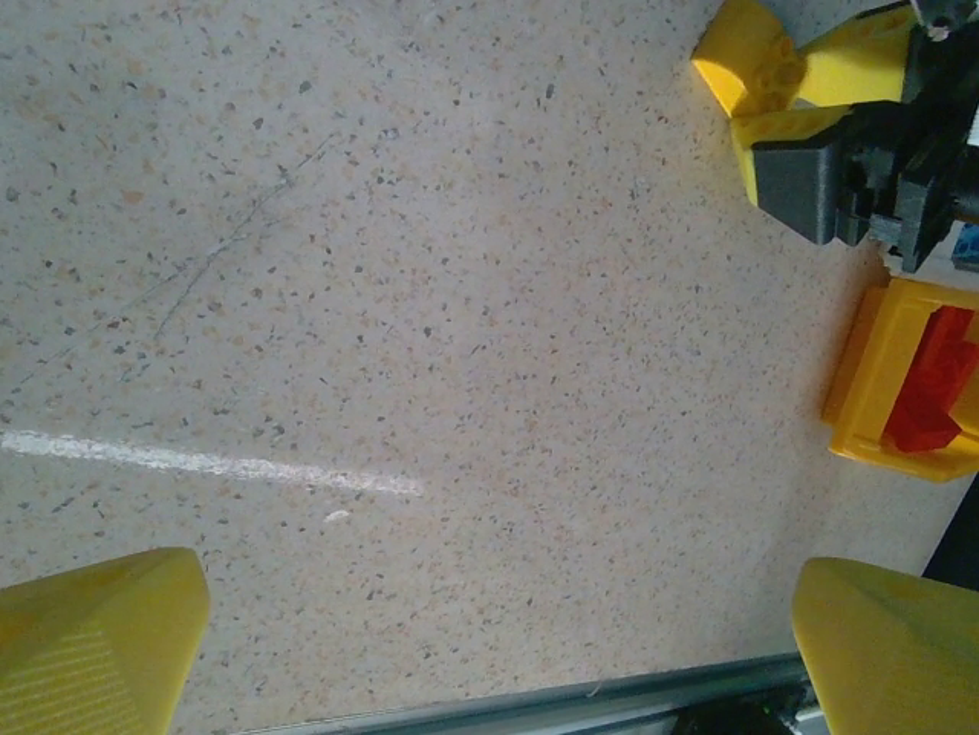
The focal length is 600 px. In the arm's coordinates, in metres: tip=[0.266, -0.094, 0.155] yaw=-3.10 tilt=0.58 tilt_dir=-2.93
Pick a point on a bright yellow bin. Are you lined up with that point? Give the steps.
Bright yellow bin: pixel (895, 313)
Going straight down, the gripper lands at: (272, 335)
Gap right in the picture ≈ 0.353 m
Gap up in the picture ≈ -0.039 m (measured parallel to the ground, though from here the point appears above the landing spot)
Picture right, in the arm's axes = (cos(yaw), sin(yaw)) = (cos(-3.10), sin(-3.10)) = (-0.999, -0.042)
Picture up, in the arm's axes = (-sin(yaw), cos(yaw)) = (0.042, -0.999)
Move = gap right · picture right + gap up · picture up = 0.353 · (-0.999, -0.042) + (-0.039) · (0.042, -0.999) = (-0.354, 0.024) m
Goal = tip + move = (0.266, -0.094) + (-0.354, 0.024) = (-0.088, -0.070) m
Length of the move = √((-0.354)² + 0.024²) = 0.355 m
Lined up (within 0.02 m)? 0.355 ≥ 0.02, so no
